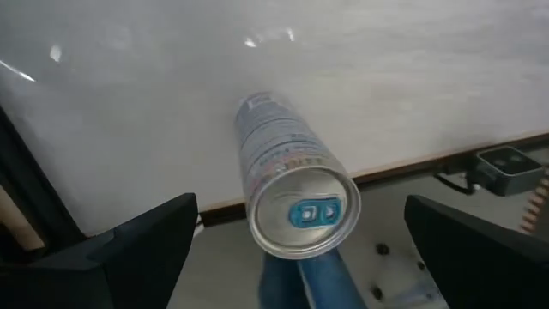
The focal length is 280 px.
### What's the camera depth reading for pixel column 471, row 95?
around 279 mm

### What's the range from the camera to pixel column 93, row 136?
around 232 mm

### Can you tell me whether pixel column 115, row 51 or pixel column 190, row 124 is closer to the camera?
pixel column 115, row 51

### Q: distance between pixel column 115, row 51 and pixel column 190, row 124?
around 77 mm

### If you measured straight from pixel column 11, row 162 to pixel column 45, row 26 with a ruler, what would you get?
around 110 mm

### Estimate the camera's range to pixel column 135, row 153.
around 246 mm

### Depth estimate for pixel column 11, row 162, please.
around 216 mm

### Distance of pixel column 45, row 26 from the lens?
around 190 mm

